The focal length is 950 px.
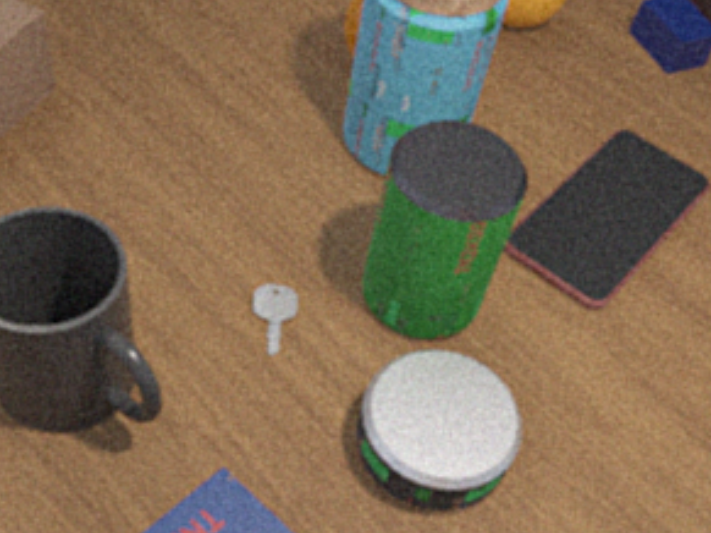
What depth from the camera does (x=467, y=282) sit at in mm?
523

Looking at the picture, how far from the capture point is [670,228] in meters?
0.641

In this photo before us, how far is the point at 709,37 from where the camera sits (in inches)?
29.55

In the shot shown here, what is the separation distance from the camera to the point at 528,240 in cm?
61.6

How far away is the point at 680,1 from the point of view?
0.775 m

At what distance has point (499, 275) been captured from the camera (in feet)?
1.984

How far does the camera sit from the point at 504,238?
0.513m

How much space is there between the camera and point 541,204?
0.639m
